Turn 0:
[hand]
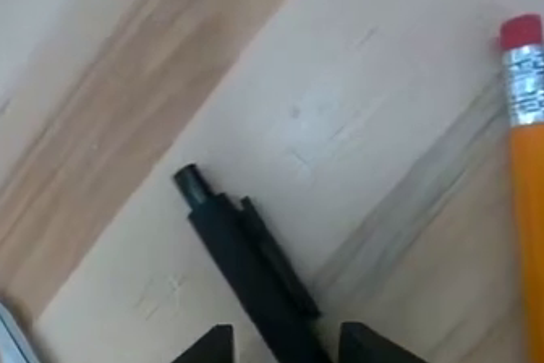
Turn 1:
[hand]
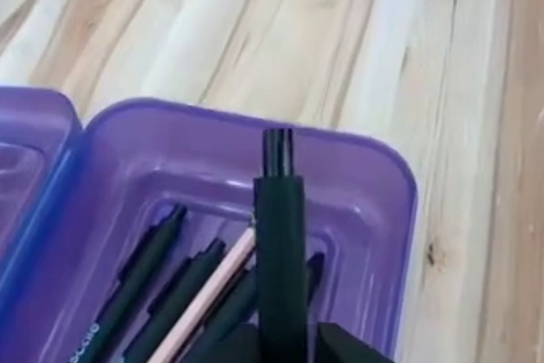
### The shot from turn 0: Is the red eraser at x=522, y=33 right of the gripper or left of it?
Relative to the gripper, the red eraser at x=522, y=33 is on the right.

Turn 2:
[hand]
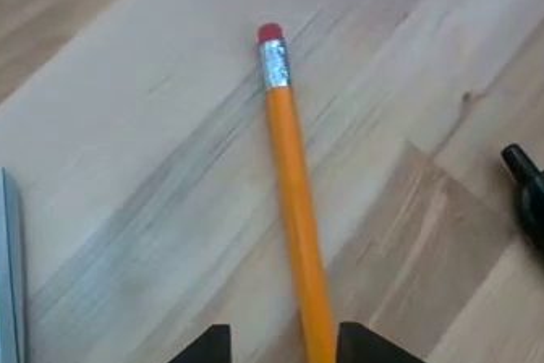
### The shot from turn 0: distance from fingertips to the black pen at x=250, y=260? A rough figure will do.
Straight-line range from the fingertips to the black pen at x=250, y=260: 0.02 m.

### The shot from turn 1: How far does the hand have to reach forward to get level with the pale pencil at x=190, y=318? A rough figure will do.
Along where the gripper points, the separation between its tips and the pale pencil at x=190, y=318 is 0.09 m.

